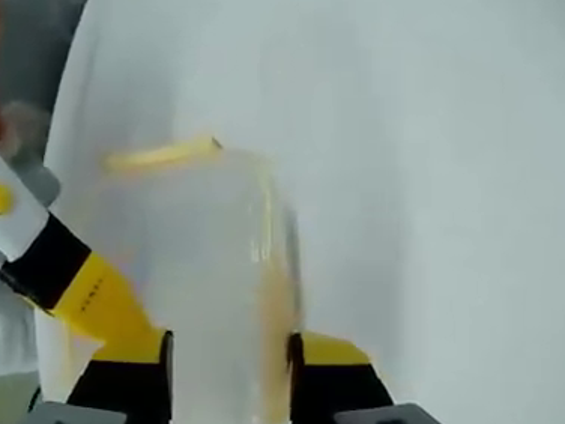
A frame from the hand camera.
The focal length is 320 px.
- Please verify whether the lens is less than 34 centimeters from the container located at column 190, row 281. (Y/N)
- Y
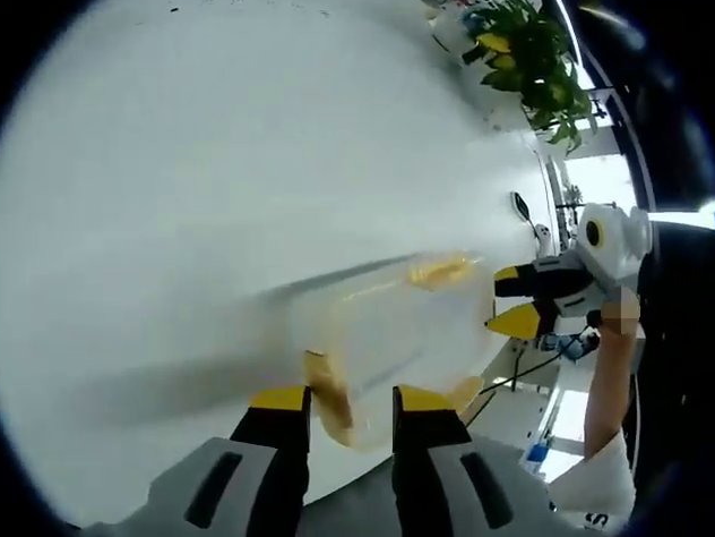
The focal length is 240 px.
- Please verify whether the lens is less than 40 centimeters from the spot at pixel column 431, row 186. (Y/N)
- Y
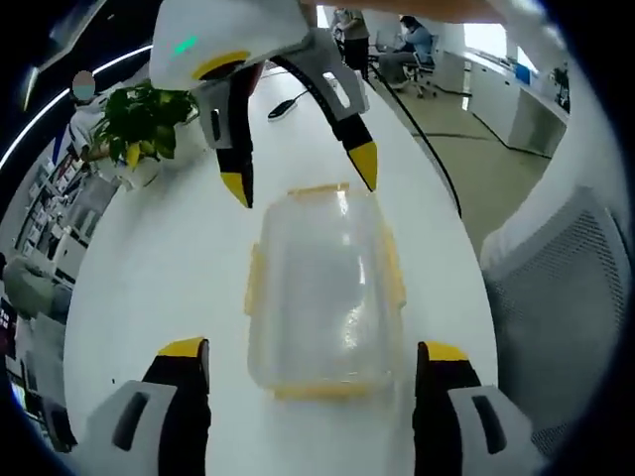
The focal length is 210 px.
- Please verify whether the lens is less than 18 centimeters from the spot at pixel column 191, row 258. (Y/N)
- N
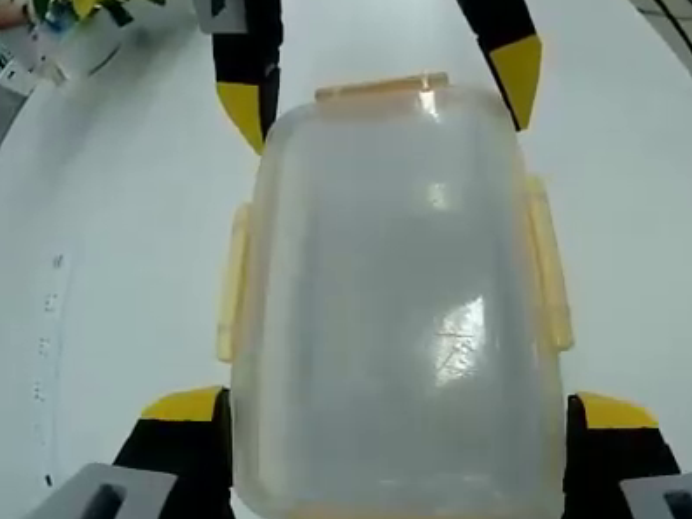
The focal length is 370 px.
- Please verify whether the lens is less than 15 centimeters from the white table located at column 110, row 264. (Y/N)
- N
